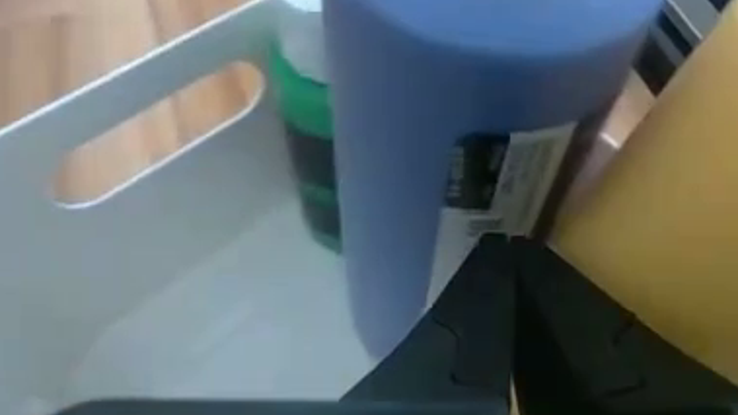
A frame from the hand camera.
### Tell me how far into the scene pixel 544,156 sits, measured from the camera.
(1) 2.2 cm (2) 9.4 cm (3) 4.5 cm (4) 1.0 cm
2

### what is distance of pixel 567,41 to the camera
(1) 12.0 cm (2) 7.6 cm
2

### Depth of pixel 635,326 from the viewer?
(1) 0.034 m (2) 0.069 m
2

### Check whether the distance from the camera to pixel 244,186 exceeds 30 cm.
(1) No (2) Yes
1

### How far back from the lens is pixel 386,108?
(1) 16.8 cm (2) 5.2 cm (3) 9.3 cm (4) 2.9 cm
3

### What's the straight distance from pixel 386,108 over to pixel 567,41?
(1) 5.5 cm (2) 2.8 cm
2

